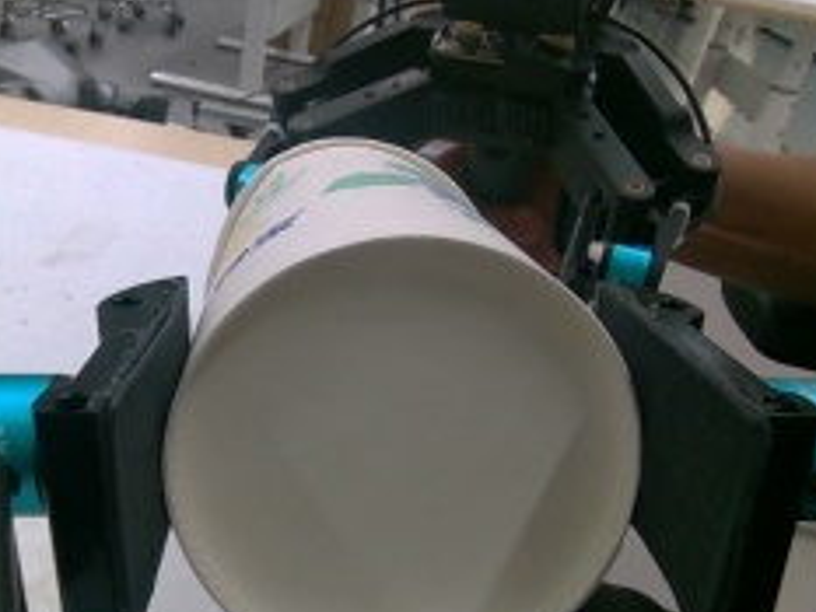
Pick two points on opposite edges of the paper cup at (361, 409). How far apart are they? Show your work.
Physical span ≈ 5.1 cm
Edge pixels: (191, 363), (634, 484)
Apparent span = √((634 - 191)² + (484 - 363)²) = 459 px
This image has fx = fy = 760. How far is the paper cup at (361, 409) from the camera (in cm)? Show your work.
Depth = focal length · physical span / apparent span = 760 · 5.1 / 459 = 8.4 cm
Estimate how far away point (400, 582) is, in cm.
8.5
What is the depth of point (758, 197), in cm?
31.5
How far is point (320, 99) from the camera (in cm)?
23.1
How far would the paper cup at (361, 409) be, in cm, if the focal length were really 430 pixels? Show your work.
Depth = focal length · physical span / apparent span = 430 · 5.1 / 459 = 4.8 cm
